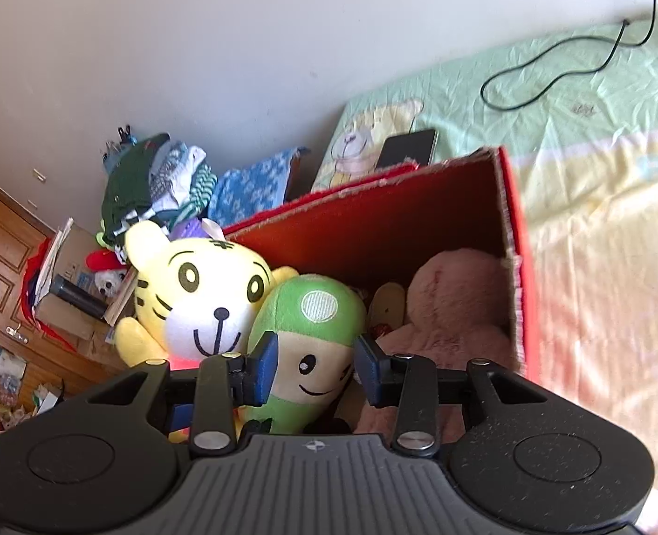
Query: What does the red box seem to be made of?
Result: Cardboard
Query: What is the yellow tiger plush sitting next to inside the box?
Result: The yellow tiger plush is next to a plush with a green head and a smiling face.
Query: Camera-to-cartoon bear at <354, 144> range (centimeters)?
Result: about 48.7 cm
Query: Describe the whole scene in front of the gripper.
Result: A black gripper with blue pads points at an open red box holding several soft toys. The box stands by a bed with a pastel sheet, where a dark phone-like object and a black cable lie. Behind it are a pale wall, a pile of clothes and, to the left, a wooden door.
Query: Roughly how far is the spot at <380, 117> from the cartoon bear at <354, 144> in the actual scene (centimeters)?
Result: about 6.2 cm
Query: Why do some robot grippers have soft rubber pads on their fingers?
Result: Soft rubber pads add friction and give a little, so the gripper can hold things without slipping or damaging them.
